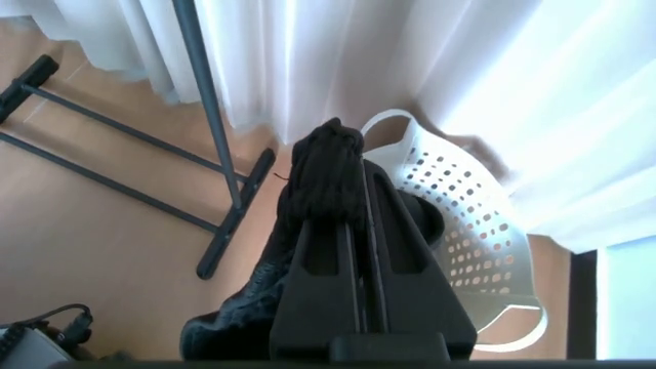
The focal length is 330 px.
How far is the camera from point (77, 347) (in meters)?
0.59

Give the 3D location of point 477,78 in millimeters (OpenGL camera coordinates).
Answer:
(272, 192, -595)

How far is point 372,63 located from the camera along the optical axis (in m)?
0.68

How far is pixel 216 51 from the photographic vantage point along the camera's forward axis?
2.490 ft

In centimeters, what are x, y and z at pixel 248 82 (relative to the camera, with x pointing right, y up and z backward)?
(-20.5, 27.3, -88.5)

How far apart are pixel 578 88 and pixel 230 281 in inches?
33.25

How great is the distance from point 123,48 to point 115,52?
0.094ft

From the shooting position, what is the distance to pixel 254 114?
1.01 meters

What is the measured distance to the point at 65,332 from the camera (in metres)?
0.58

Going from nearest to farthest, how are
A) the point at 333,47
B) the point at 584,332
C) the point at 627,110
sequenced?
1. the point at 627,110
2. the point at 333,47
3. the point at 584,332

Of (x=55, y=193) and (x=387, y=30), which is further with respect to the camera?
(x=55, y=193)

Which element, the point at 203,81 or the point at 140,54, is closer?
the point at 203,81

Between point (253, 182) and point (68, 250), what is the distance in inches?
19.26

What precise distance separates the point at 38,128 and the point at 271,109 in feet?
2.20

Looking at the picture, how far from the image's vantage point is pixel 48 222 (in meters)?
0.85

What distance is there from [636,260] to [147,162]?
1325 mm

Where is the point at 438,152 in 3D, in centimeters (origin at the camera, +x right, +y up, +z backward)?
(25.3, 7.4, -74.9)

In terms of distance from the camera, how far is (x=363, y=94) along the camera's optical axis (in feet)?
2.48

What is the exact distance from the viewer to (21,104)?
0.97 meters

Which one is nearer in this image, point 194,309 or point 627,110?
point 627,110

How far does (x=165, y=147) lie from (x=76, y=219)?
293 mm

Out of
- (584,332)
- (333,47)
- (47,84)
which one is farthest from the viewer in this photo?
(47,84)

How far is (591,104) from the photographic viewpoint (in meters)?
0.58
